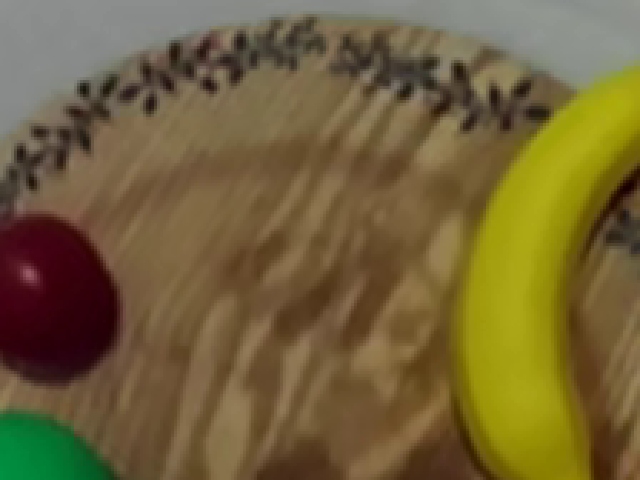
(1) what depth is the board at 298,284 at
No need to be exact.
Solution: 38 cm
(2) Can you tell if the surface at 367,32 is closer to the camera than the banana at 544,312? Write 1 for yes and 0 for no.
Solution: 0
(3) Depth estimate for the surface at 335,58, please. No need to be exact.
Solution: 41 cm
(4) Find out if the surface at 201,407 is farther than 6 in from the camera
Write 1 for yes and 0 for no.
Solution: 1
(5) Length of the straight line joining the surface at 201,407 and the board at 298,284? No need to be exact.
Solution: 5 cm
